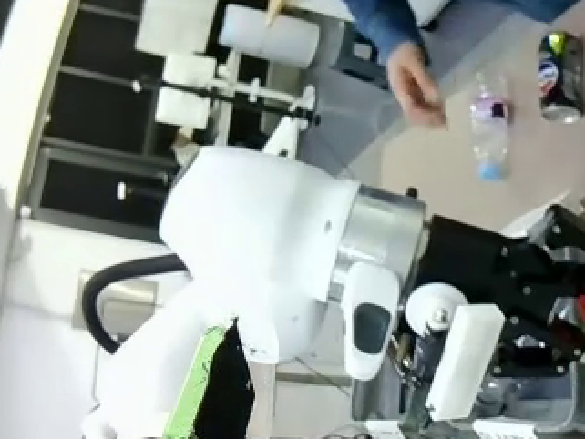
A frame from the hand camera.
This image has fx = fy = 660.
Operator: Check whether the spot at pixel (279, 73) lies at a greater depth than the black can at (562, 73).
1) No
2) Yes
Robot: 2
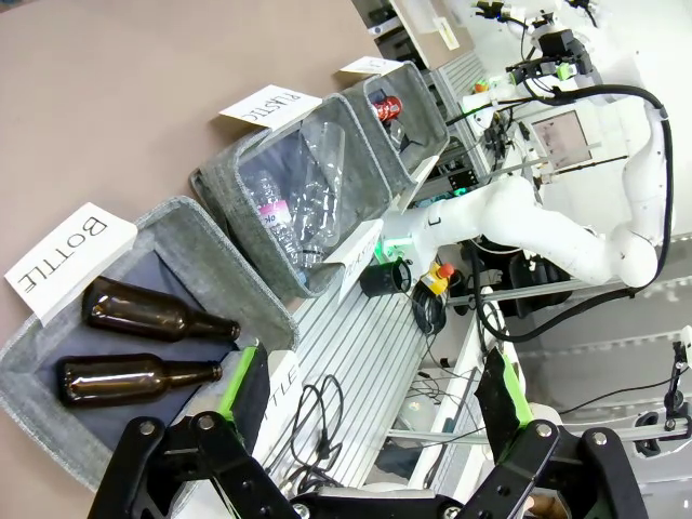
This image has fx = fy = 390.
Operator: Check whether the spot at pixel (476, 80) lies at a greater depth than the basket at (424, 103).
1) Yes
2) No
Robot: 1
